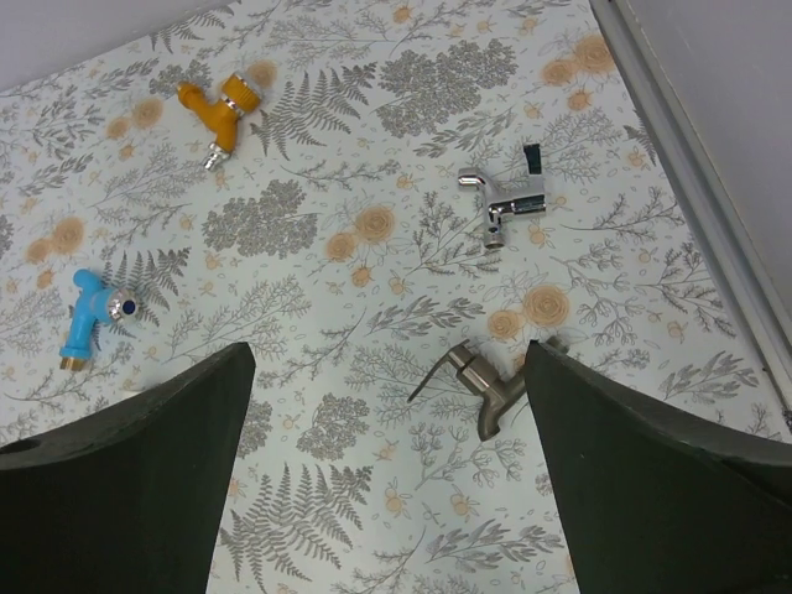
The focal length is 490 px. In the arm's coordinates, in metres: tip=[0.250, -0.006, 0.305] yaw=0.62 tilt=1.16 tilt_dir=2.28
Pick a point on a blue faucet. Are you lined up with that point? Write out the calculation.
Blue faucet: pixel (100, 303)
Where the gripper would land, going straight down: (458, 404)
Gap right in the image ≈ -0.349 m
Gap up in the image ≈ 0.105 m
Image right, in the arm's axes = (cos(yaw), sin(yaw)) = (cos(0.62), sin(0.62)) = (0.814, 0.581)
Image up, in the arm's axes = (-sin(yaw), cos(yaw)) = (-0.581, 0.814)
Move = gap right × image right + gap up × image up = -0.349 × (0.814, 0.581) + 0.105 × (-0.581, 0.814) = (-0.345, -0.117) m
New position = tip + move = (0.250, -0.006) + (-0.345, -0.117) = (-0.095, -0.123) m
Distance to move = √((-0.345)² + (-0.117)²) = 0.364 m
Lined up (within 0.02 m)? 0.364 ≥ 0.02, so no
